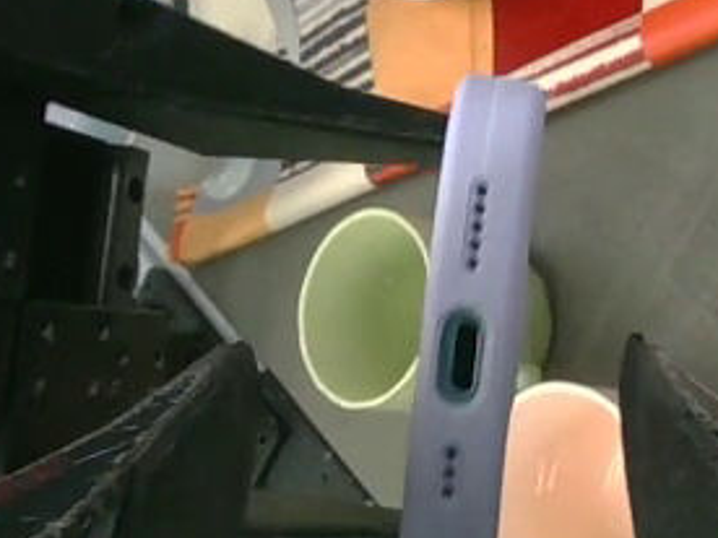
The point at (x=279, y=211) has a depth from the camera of 24.9 inches.
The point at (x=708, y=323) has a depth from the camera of 16.3 inches.
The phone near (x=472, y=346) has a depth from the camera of 4.9 inches.
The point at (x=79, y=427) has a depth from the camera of 8.3 inches.
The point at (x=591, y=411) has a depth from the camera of 15.1 inches.
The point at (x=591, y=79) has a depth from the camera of 18.3 inches.
